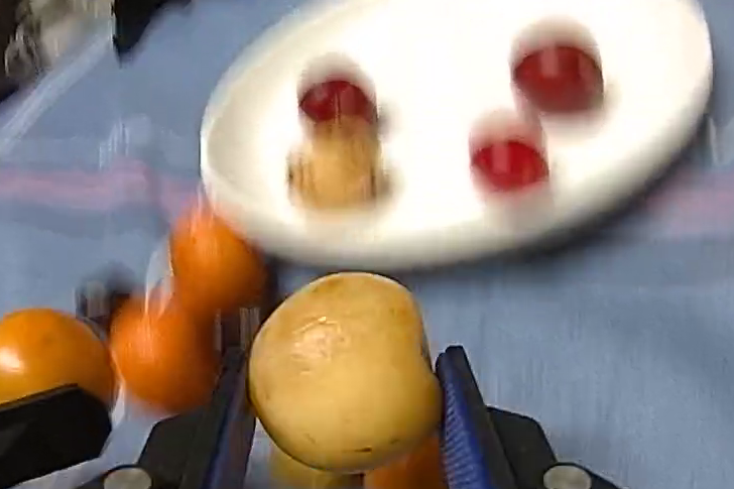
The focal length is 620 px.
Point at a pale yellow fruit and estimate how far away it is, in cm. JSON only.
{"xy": [344, 385], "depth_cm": 10.0}
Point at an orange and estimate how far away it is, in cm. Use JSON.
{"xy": [30, 353], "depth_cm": 12.8}
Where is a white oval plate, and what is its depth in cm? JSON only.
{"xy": [434, 30], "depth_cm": 36.4}
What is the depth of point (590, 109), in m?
0.252
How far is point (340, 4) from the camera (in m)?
0.384
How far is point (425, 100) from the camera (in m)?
0.317
